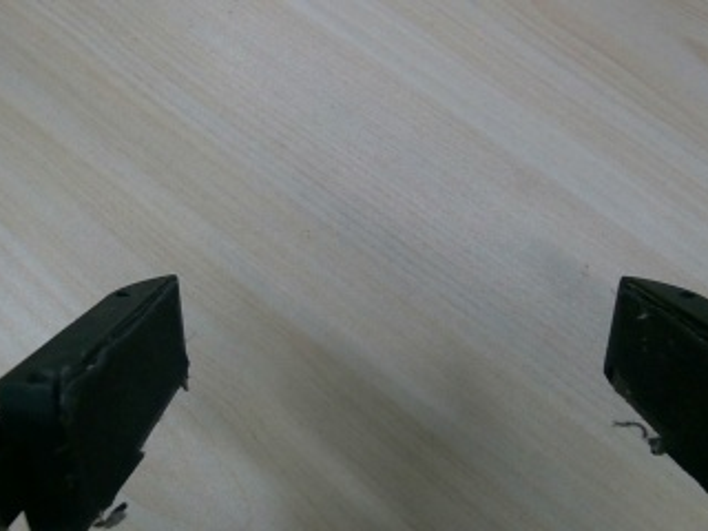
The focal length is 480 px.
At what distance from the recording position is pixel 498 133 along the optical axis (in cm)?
14.8

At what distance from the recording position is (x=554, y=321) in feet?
0.442

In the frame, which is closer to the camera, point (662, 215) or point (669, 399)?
point (669, 399)

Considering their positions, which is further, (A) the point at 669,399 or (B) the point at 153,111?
(B) the point at 153,111

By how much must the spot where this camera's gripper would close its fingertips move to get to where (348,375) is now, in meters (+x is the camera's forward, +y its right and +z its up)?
(0.018, -0.010, -0.023)

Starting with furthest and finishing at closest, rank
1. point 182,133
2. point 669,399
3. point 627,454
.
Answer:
1. point 182,133
2. point 627,454
3. point 669,399

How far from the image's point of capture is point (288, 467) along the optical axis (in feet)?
0.410

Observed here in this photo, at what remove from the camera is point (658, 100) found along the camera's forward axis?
0.497ft

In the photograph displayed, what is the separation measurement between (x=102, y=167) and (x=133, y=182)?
11 mm

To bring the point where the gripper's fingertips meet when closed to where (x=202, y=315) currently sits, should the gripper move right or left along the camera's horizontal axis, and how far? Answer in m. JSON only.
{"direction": "left", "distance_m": 0.051}

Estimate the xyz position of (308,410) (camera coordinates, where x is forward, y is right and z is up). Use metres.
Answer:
(0.128, -0.012, -0.039)

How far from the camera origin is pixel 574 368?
13.2cm

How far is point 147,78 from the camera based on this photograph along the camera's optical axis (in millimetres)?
151

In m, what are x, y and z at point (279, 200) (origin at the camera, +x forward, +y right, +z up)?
(0.142, -0.022, 0.019)

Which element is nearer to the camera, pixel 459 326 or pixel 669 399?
pixel 669 399

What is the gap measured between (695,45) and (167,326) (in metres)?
0.181

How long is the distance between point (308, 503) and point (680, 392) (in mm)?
89

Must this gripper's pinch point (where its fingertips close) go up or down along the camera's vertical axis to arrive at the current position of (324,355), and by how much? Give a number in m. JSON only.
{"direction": "down", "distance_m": 0.018}

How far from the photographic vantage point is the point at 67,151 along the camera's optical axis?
14.5 centimetres

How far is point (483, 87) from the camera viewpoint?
15.2cm

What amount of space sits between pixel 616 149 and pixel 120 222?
0.495ft

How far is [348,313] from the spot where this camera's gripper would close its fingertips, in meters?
0.025

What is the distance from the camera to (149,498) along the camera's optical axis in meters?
0.123

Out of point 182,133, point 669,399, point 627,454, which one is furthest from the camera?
point 182,133

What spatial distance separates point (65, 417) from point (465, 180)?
0.119 meters

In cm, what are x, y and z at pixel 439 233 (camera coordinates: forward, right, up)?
(14.0, 2.5, 0.9)

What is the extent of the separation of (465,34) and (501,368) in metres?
0.107
